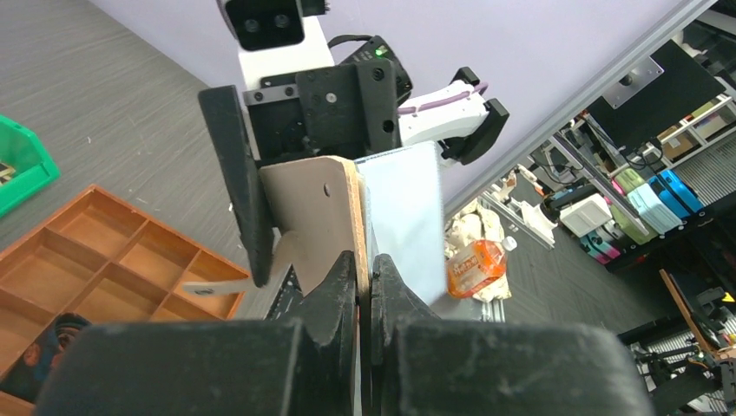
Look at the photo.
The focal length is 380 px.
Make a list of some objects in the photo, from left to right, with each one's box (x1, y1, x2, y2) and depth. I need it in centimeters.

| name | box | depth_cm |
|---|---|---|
| green plastic bin | [0, 115, 60, 218] | 48.1 |
| wooden compartment tray | [0, 185, 249, 415] | 47.6 |
| crumpled plastic bag | [444, 200, 512, 302] | 104.7 |
| orange drink bottle | [446, 237, 516, 298] | 87.6 |
| white box | [560, 194, 613, 237] | 434.1 |

